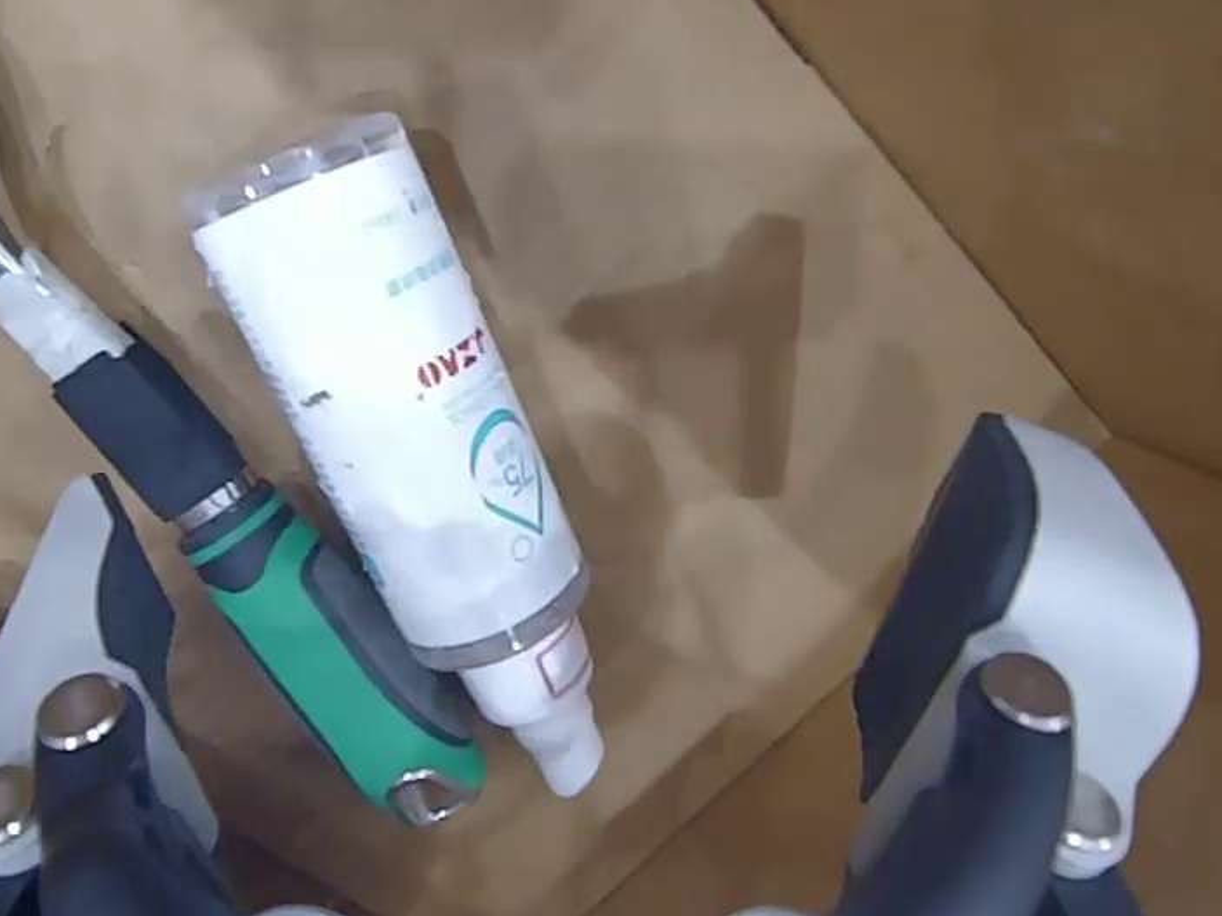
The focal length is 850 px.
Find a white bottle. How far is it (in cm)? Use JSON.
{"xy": [331, 252], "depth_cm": 13.2}
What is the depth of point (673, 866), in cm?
21.6
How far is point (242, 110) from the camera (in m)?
0.157
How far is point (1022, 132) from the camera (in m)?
0.133
